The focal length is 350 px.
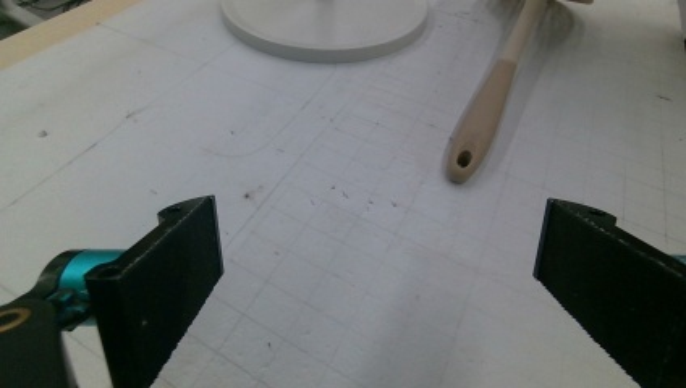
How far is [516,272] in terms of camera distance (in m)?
0.189

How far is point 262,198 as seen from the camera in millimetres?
212

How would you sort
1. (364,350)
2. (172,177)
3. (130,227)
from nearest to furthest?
(364,350), (130,227), (172,177)

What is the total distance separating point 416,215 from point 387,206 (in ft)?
0.060

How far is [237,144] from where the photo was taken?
9.40 inches

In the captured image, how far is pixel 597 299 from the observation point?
7.9 centimetres

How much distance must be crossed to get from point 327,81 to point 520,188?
16.6cm

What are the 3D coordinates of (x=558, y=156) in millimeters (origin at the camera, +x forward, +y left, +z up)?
(246, -152, 27)

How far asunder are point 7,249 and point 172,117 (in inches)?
4.79

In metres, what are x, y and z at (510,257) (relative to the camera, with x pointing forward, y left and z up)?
(0.194, -0.093, -0.035)

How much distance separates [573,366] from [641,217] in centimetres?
11.6

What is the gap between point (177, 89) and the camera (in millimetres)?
273

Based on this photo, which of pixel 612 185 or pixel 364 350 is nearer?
pixel 364 350

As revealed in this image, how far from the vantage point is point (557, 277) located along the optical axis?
0.306 ft

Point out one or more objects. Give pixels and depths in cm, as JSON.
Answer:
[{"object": "handle", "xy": [487, 97], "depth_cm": 25.4}]

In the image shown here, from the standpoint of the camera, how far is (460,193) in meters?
0.221

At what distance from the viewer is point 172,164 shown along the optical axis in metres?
0.226

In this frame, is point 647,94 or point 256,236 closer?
point 256,236
